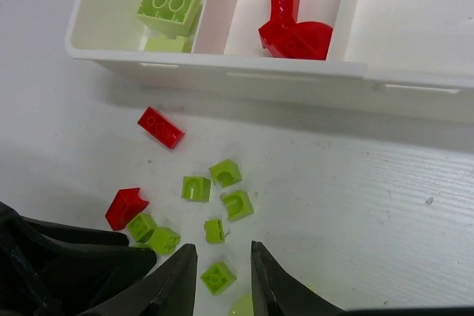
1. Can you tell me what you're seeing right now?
I see small green and red toy blocks scattered on a pale surface beside a white divided container that holds more green and red pieces, with black gripper parts at the lower edge.
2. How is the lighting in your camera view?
Rather dim, with soft shadows
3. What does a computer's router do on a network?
Forwards data between networks
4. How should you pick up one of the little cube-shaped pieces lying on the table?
Pinch it gently by opposite sides
5. How far are the tips of the gripper jaws from the white tray @ x=233, y=76?
About 10.7 centimeters straight-line.
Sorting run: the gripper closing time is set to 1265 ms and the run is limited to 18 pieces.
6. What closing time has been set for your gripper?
The gripper closing time is set to 1265 ms.
